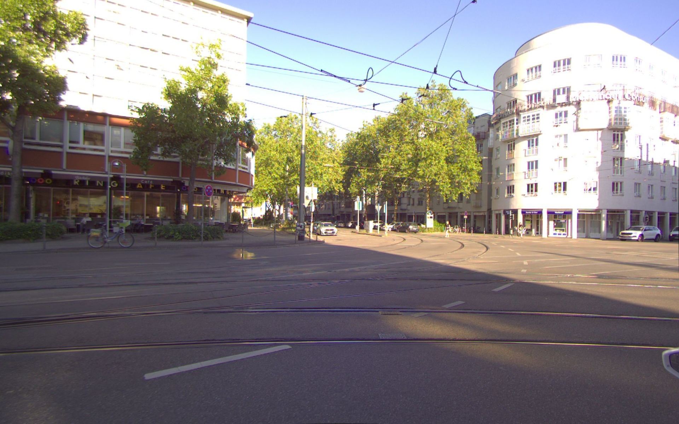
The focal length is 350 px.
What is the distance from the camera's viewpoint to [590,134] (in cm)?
4130

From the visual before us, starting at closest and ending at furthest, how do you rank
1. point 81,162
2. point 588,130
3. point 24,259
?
point 24,259, point 81,162, point 588,130

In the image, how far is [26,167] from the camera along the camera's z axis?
21.7 metres

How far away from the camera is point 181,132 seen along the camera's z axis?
19454 mm

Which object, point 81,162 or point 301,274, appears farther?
point 81,162

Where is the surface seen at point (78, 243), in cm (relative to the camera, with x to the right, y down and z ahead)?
(-1242, 134, 1639)

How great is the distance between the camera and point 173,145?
73.1 feet

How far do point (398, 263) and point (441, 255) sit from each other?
342cm

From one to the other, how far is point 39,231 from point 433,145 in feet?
131

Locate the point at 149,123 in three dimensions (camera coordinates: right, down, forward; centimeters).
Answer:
(-1161, -525, 2098)

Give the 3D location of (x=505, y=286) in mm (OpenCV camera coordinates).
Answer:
(3642, 1542, 7762)

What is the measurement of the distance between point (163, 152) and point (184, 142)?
4.26 m

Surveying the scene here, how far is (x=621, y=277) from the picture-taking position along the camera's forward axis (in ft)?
30.7

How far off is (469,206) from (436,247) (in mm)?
46860

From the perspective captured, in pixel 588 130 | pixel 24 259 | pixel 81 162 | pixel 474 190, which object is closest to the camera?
pixel 24 259

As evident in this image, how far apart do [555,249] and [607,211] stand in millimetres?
35500

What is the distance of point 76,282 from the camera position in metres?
7.28

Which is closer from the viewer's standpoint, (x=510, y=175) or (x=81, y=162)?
(x=81, y=162)

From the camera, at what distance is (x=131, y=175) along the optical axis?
2427 centimetres

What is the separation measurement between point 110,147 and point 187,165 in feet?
15.9

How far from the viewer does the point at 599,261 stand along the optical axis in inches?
511

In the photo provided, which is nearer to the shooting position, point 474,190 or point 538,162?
point 538,162

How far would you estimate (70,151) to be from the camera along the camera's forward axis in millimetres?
22609
